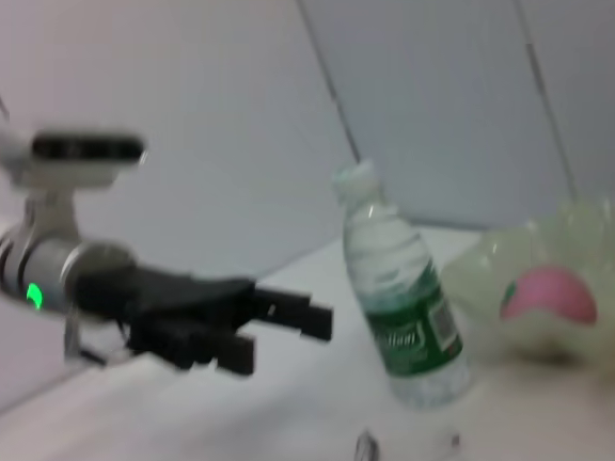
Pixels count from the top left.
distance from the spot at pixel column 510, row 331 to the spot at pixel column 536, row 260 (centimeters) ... 15.9
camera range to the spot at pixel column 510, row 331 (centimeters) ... 42.7
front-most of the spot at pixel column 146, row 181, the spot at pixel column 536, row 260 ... spot at pixel column 536, row 260
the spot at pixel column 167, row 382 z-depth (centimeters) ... 67.9
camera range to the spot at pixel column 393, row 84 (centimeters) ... 79.4
